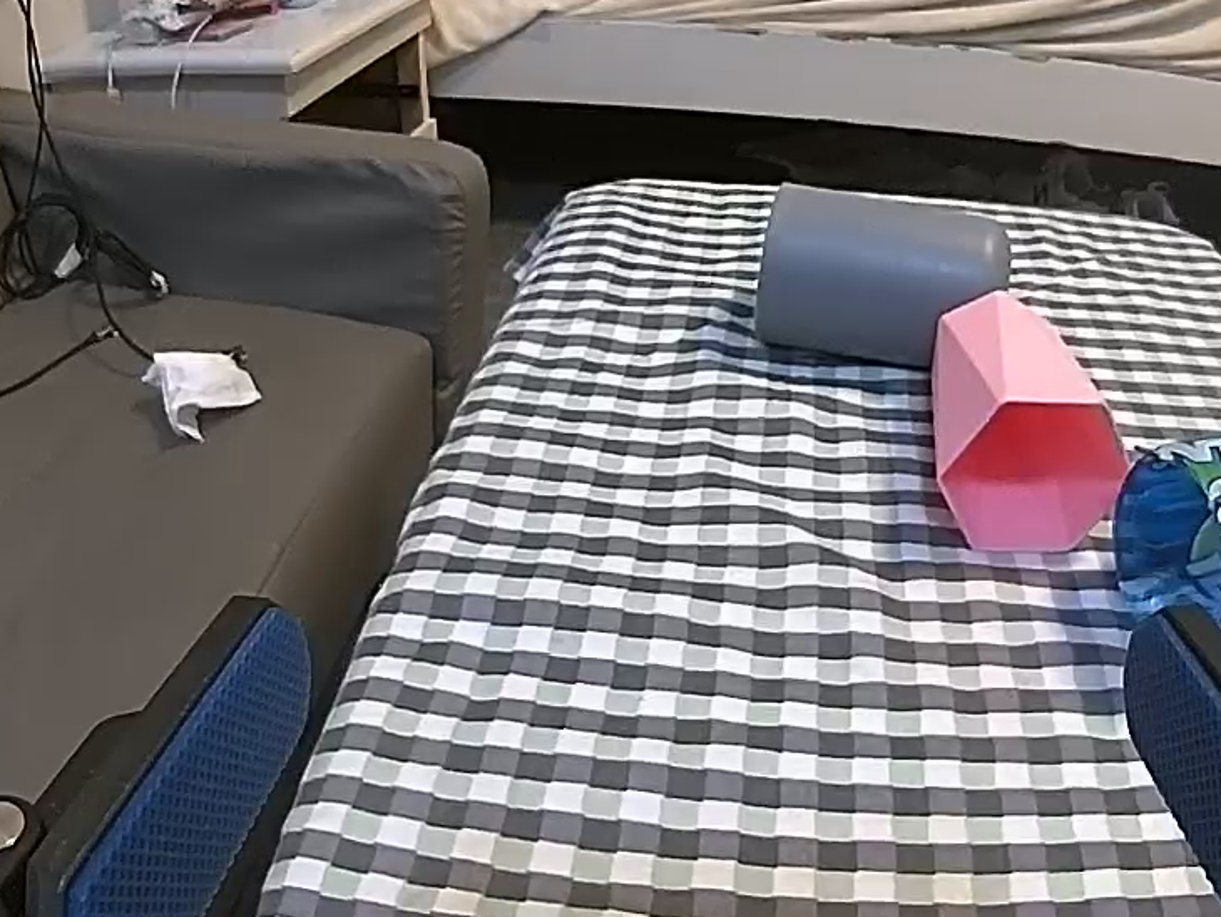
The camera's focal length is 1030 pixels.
Input: With the wrist camera held in place, toward which side should the pink hexagonal cup be moved to centre it horizontally in the image?
A. right B. left
Output: B.
Input: Does the pink hexagonal cup measure wider than 3.8 cm?
A. Yes B. No
Output: A.
Input: Without touching the camera, which way should the grey cylinder be moved sideways so that it's centred horizontally in the frame?
A. right B. left
Output: B.
